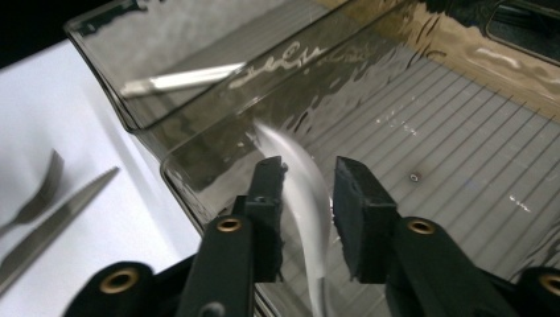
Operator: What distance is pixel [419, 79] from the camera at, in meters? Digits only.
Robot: 0.252
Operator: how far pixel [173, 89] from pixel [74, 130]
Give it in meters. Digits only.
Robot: 0.103
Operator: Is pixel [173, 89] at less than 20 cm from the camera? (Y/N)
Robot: N
